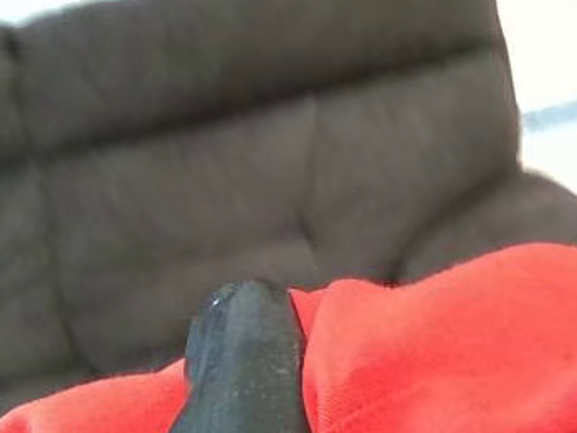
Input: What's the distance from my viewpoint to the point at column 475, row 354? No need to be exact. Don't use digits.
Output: Six centimetres
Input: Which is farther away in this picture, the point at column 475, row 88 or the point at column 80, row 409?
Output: The point at column 475, row 88
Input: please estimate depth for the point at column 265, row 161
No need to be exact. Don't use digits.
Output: Ninety-five centimetres
